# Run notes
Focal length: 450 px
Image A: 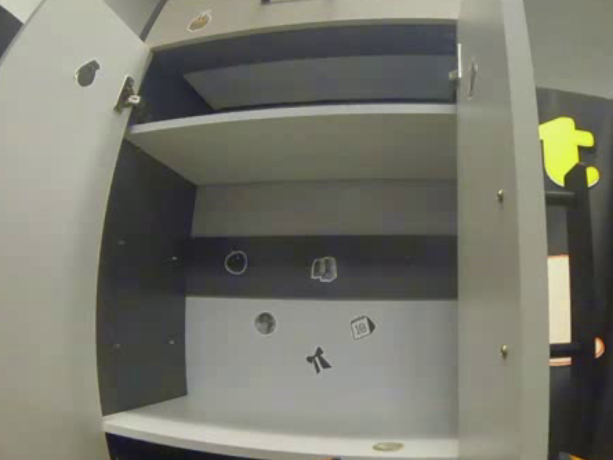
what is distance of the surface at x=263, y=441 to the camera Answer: The depth of the surface at x=263, y=441 is 48.4 cm.
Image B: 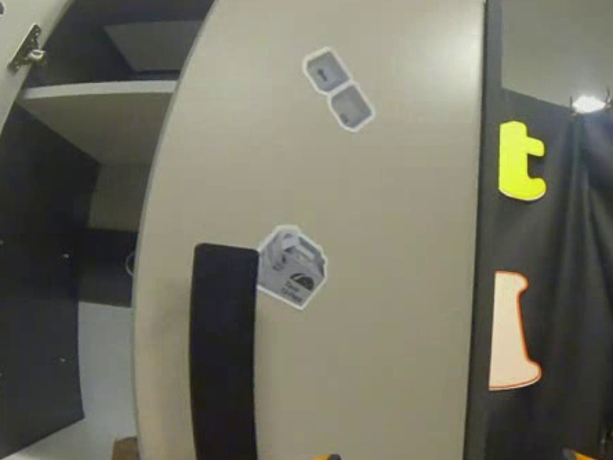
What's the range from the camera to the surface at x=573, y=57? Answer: The estimated depth of the surface at x=573, y=57 from the camera is 115.1 cm.
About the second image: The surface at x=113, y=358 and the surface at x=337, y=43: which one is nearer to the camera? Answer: From the camera's viewpoint, the closer of the surface at x=113, y=358 and the surface at x=337, y=43 is the surface at x=337, y=43.
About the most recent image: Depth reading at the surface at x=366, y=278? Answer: The distance from the camera to the surface at x=366, y=278 is 24.7 cm.
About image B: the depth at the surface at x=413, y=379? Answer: From the lens, the surface at x=413, y=379 is about 24.2 cm away.
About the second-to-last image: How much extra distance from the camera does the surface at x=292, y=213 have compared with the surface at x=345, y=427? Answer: Relative to the camera, the surface at x=292, y=213 is deeper than the surface at x=345, y=427 by 23.3 cm.
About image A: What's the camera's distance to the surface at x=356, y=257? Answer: By my estimate, the surface at x=356, y=257 is 76.7 cm from the camera.
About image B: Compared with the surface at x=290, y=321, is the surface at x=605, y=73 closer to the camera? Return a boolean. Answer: false
